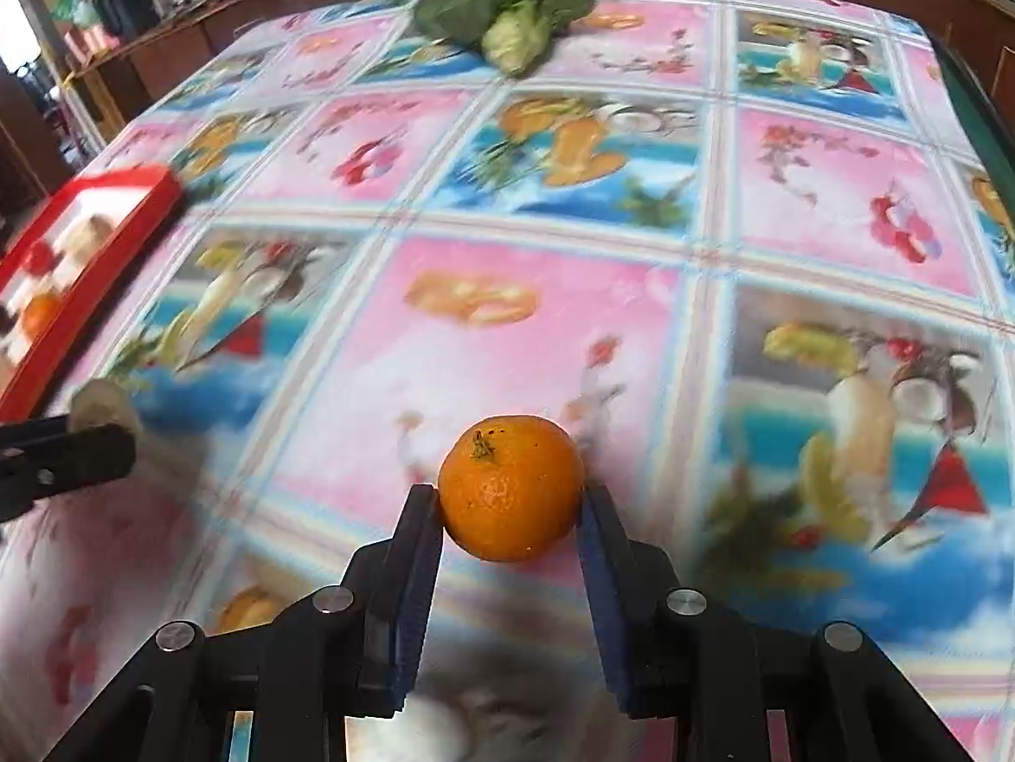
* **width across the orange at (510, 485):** 0.031 m.
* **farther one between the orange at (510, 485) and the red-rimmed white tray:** The red-rimmed white tray.
